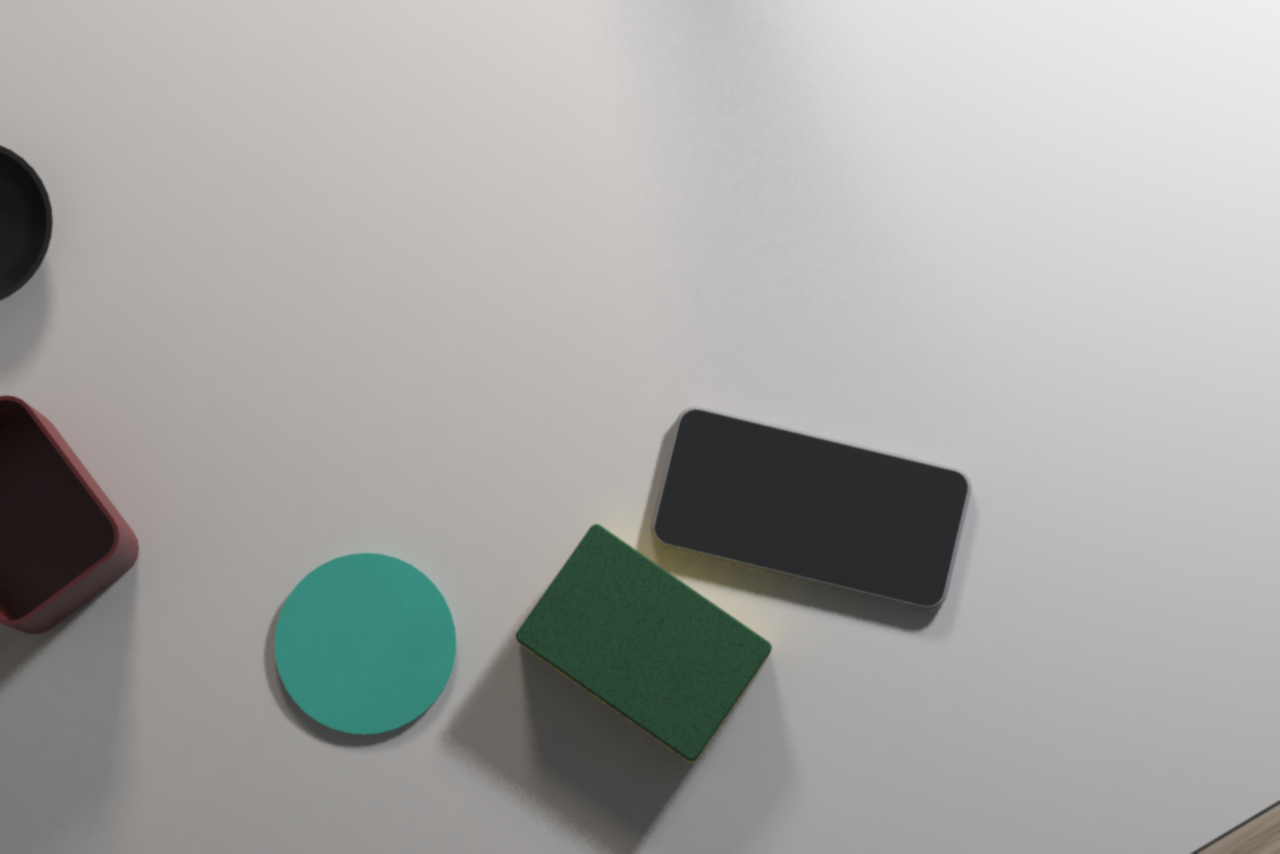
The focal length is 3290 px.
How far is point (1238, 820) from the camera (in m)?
1.613
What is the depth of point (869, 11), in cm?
167.2
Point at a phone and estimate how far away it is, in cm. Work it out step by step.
Pixel: (811, 508)
Opposite edges: (663, 473), (958, 544)
Apparent size = √((958 − 663)² + (544 − 473)²) = 303 px
Physical size ≈ 15.0 cm
Distance = focal length × physical size ÷ apparent size = 3290 × 15.0 ÷ 303 = 162.9 cm
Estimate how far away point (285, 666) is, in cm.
162.5
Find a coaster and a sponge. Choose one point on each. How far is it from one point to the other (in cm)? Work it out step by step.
Coaster: at (365, 643), depth ≈ 162.6 cm
Sponge: at (643, 643), depth ≈ 159.7 cm
Difference in the image plane ≈ 13.7 cm
Depth difference = 162.6 − 159.7 = 2.9 cm
Straight-line distance = √(difference in the image plane² + depth difference²) = √(13.7² + 2.9²) = 14.0 cm
